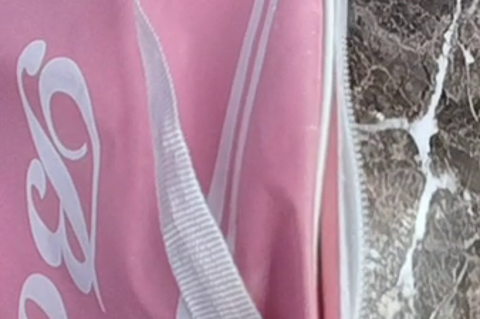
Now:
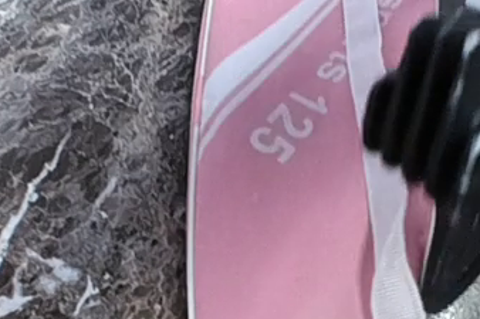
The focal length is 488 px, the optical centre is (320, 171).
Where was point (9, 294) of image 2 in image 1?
out of view
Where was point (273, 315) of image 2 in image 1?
out of view
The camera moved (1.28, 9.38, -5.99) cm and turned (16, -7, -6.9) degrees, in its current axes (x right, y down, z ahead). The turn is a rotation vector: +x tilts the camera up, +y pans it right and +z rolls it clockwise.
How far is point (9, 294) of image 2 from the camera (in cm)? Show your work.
Match in image 1: out of view, so can't triangulate
Estimated depth ≈ 17.4 cm
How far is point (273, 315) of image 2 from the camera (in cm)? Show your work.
Match in image 1: out of view, so can't triangulate
Estimated depth ≈ 17.2 cm
